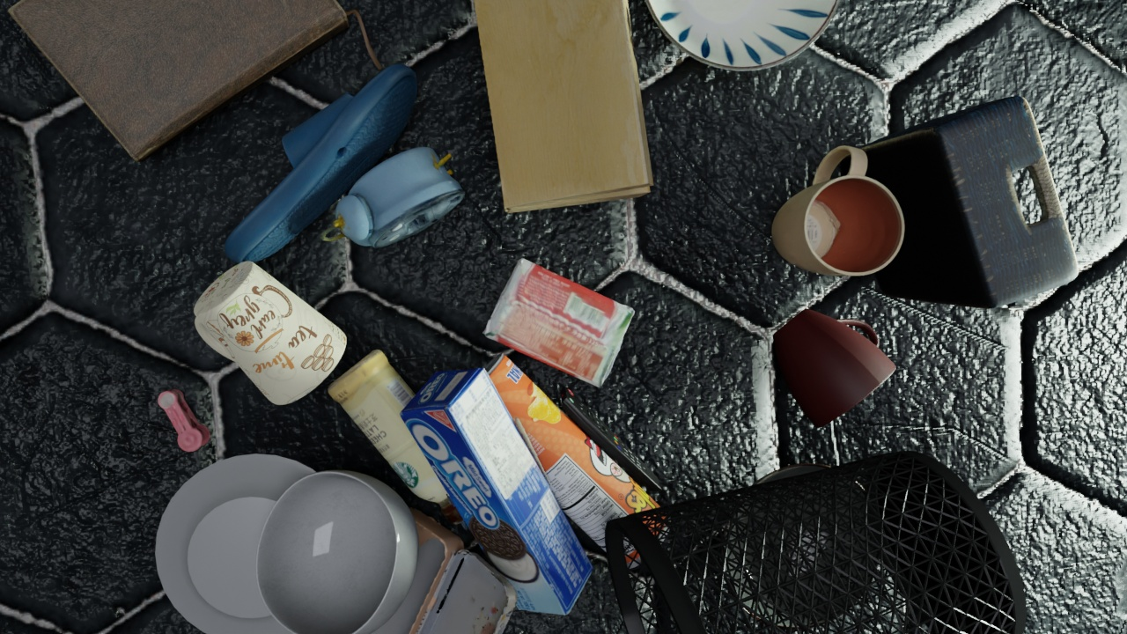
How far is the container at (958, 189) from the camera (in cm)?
66.5
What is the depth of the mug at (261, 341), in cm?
66.1
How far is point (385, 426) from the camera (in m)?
0.668
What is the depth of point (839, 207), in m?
0.655
